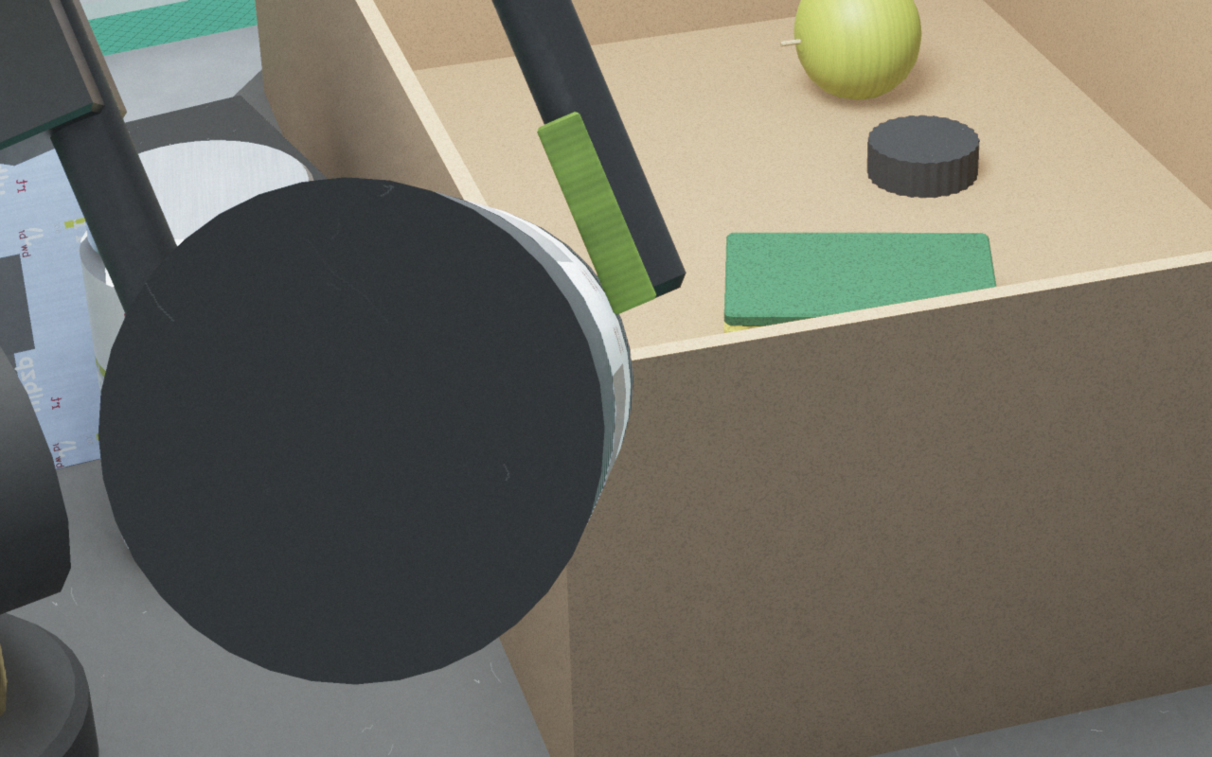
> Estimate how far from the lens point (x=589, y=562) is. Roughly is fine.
~798 mm
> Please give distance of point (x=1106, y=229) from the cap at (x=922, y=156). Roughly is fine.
~92 mm
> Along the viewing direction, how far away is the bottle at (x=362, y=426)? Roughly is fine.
~306 mm
